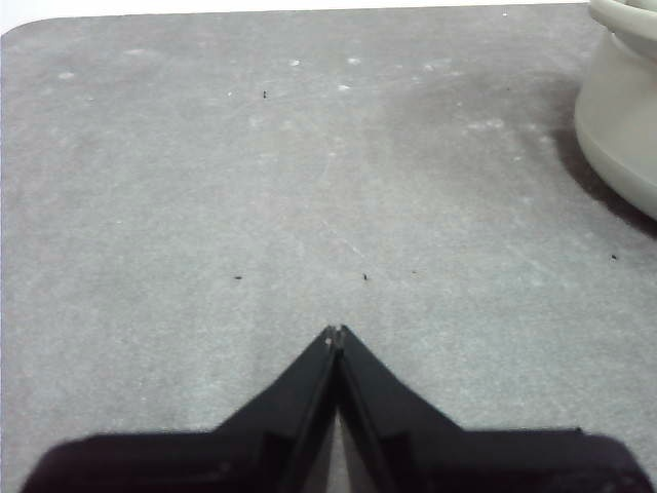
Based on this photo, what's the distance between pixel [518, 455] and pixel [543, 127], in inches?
15.5 inches

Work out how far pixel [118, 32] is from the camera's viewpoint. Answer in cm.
58.0 centimetres

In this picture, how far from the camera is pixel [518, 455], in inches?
2.1 inches

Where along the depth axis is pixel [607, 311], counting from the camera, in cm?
24.7 centimetres

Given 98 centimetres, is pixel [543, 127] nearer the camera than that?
yep

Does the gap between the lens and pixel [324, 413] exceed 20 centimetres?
nope

